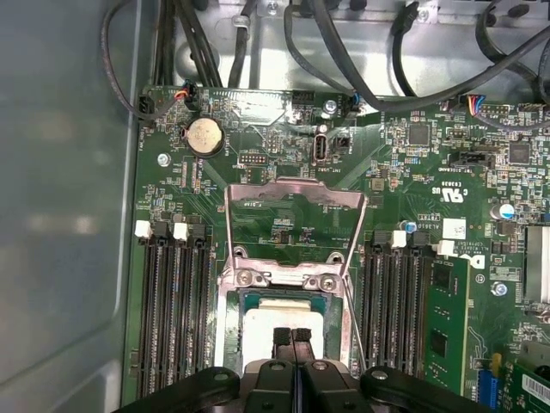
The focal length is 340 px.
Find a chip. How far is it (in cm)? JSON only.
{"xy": [418, 132], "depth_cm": 19.5}
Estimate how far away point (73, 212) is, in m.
0.144
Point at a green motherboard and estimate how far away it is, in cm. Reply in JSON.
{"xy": [443, 311], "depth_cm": 17.1}
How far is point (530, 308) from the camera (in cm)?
19.0
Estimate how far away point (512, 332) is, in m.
0.190
